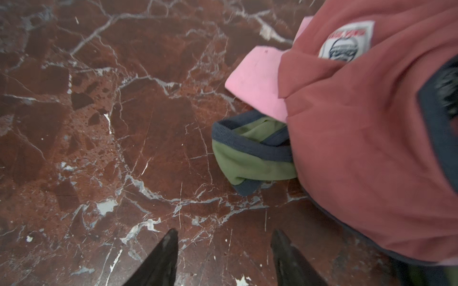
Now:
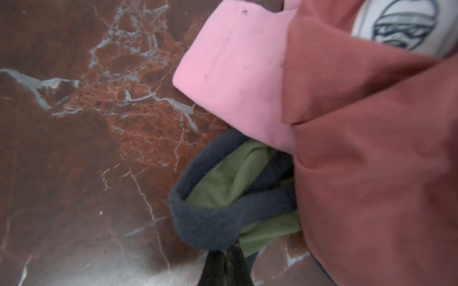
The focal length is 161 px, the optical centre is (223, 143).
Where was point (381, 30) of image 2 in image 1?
[333, 54]
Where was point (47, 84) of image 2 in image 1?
[169, 84]
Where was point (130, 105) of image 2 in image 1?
[202, 95]
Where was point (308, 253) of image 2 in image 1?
[303, 197]
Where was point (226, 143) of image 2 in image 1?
[249, 116]
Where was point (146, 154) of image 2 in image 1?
[207, 119]
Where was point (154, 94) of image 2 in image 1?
[214, 91]
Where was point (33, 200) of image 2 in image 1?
[155, 133]
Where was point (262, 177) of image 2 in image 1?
[271, 138]
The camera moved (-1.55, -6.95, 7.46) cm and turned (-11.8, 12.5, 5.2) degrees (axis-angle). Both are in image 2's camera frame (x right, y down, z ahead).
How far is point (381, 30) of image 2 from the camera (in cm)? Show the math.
Match in image 1: (333, 54)
Lens distortion: small, but non-square pixels can throw off triangulation
Depth by eye ≈ 8.1 cm
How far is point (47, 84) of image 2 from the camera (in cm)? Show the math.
Match in image 1: (169, 84)
Lens distortion: small
Corrected for the turn = (169, 84) rotated by (11.8, -12.5, -5.2) degrees = (109, 41)
Shift in x = 109 - 47 = 62 px
Pixels from centre = 109 - 223 = -114 px
Depth = (focal length × move right - pixels from centre × move ahead) / shift = (161 × (-1.55) - (-114) × 7.46) / 62 = (-249.55 - (-850.44)) / 62 = 600.89 / 62 = 9.7 cm
